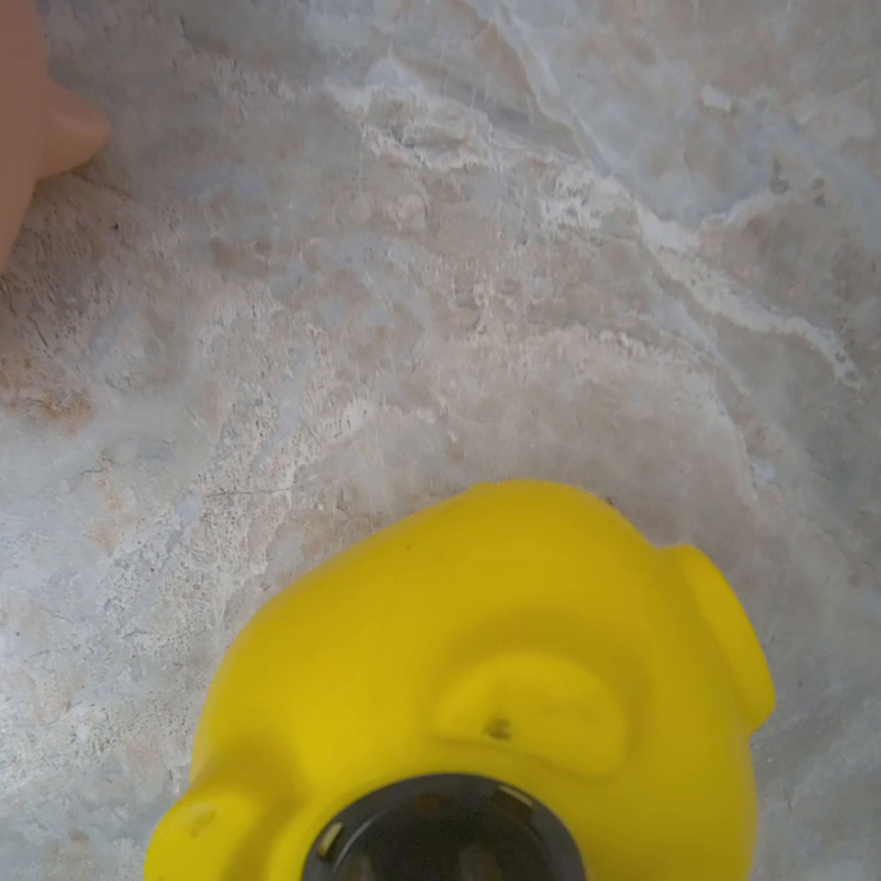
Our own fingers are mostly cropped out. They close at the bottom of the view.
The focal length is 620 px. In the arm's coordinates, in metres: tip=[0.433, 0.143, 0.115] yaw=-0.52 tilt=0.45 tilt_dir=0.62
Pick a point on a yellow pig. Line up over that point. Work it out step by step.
Yellow pig: pixel (421, 630)
Spot straight below the gripper: (354, 678)
Gap right in the picture: about 0.002 m
Gap up in the picture: about 0.035 m
Picture right, in the arm's axes = (cos(yaw), sin(yaw)) = (cos(-0.52), sin(-0.52)) = (0.868, -0.497)
Picture up, in the arm's axes = (-sin(yaw), cos(yaw)) = (0.497, 0.868)
Move = gap right * picture right + gap up * picture up = 0.002 * (0.868, -0.497) + 0.035 * (0.497, 0.868) = (0.019, 0.029) m
Target = tip + move = (0.433, 0.143) + (0.019, 0.029) = (0.452, 0.172) m
Length of the move = sqrt(0.019^2 + 0.029^2) = 0.035 m
Lined up already (within 0.02 m)? 0.035 >= 0.02, so no
